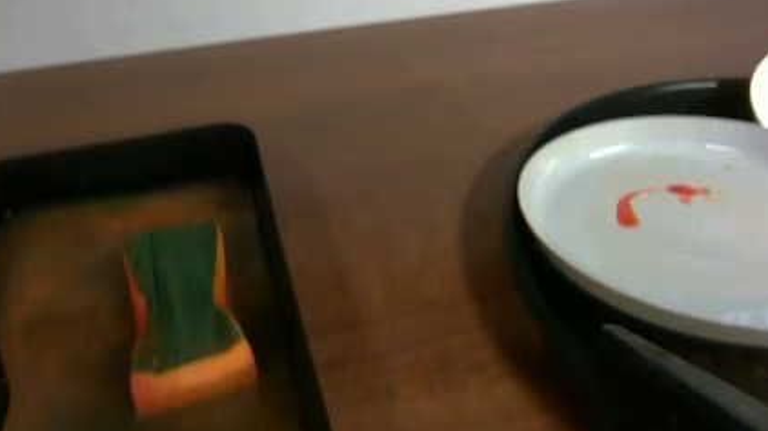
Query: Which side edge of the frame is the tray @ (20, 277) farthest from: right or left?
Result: Right.
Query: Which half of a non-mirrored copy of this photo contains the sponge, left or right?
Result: Left.
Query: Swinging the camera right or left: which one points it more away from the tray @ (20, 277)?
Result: Right.
